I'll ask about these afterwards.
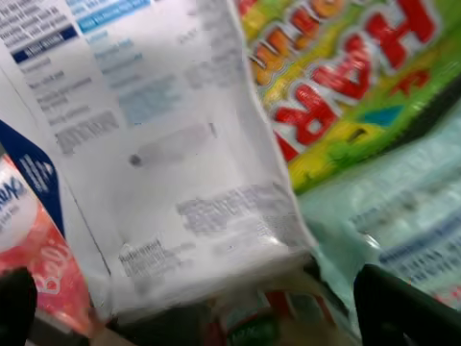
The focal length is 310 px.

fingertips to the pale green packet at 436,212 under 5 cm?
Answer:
No
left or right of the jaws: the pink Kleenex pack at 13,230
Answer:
left
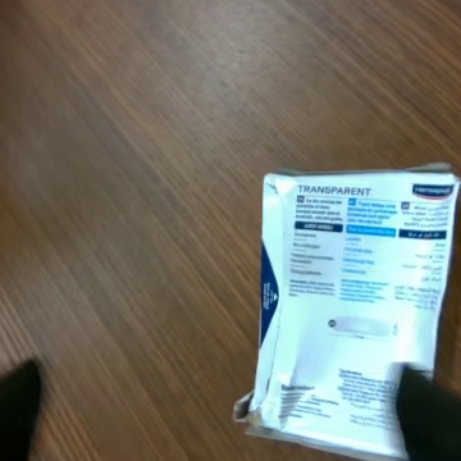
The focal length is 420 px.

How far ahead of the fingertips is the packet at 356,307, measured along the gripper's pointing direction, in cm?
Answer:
6.9
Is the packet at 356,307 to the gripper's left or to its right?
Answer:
right
